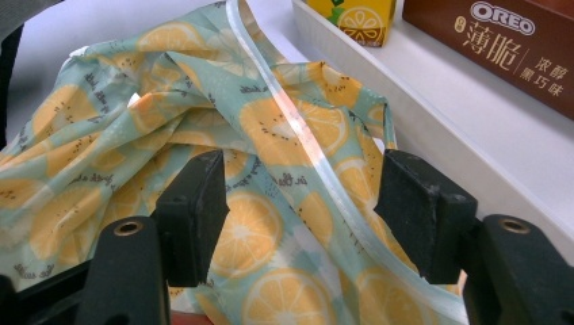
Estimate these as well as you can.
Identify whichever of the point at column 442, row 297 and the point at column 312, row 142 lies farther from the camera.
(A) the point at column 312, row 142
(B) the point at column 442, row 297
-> (A)
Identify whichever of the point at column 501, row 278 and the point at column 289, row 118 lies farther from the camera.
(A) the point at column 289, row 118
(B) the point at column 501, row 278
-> (A)
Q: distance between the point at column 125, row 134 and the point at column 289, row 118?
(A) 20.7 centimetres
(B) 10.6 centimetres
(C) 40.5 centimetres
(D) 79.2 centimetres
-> (B)
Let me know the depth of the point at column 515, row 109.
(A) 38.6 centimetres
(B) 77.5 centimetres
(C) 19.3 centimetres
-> (C)
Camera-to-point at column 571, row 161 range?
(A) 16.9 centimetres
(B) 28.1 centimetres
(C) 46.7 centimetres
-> (A)
